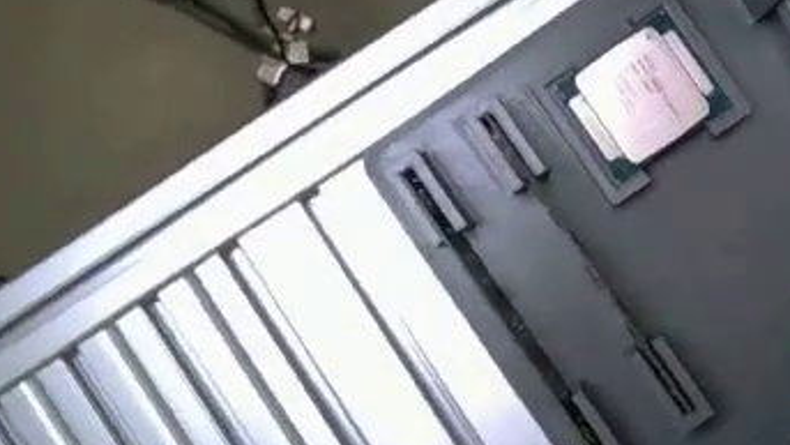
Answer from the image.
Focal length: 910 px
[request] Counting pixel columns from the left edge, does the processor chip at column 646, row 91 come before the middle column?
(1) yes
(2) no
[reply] (2)
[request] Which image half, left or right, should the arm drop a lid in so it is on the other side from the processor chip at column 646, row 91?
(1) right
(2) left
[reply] (2)
